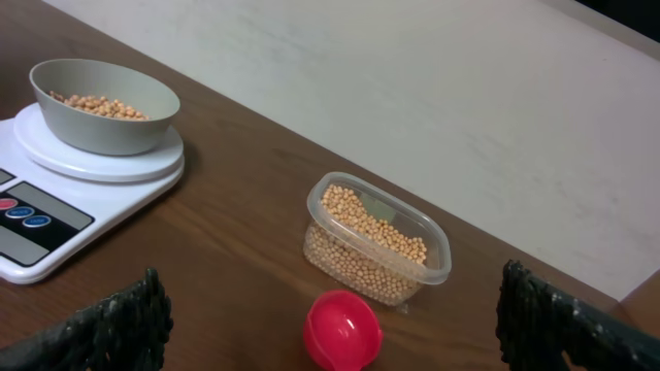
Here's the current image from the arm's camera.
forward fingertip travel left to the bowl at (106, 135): 20.1 centimetres
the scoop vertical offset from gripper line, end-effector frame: Down 16.6 centimetres
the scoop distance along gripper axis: 13.6 centimetres
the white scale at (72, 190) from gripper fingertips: 28.7 centimetres
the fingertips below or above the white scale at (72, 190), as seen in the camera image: Below
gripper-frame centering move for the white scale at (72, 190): Left 21.7 centimetres, down 5.1 centimetres
